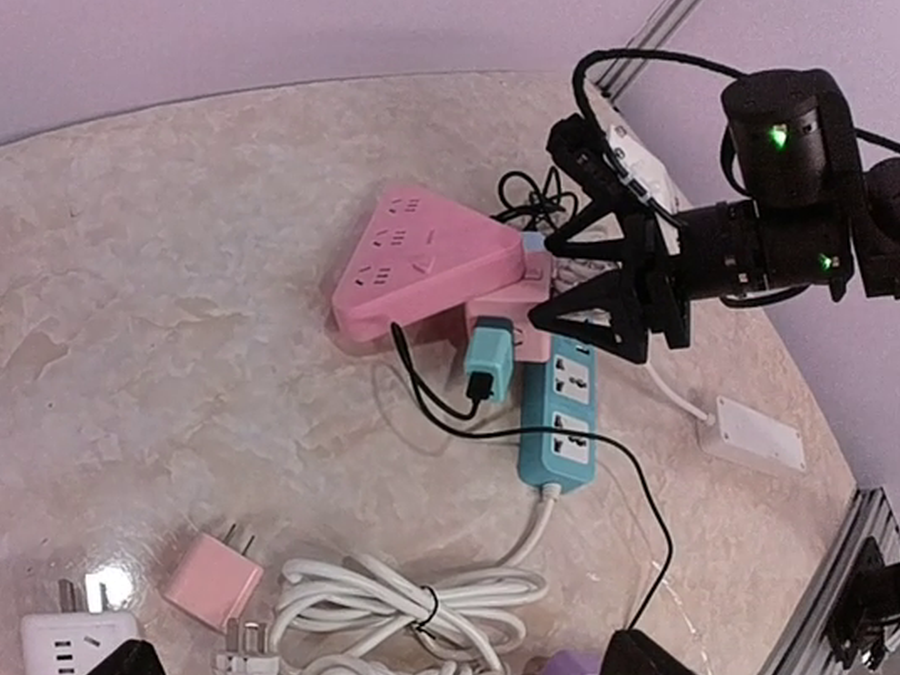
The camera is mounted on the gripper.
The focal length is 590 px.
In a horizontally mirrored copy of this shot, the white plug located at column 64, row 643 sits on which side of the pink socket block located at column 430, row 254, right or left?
right
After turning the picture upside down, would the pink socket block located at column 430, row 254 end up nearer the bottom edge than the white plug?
yes
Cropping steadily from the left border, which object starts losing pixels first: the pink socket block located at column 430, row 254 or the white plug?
the white plug
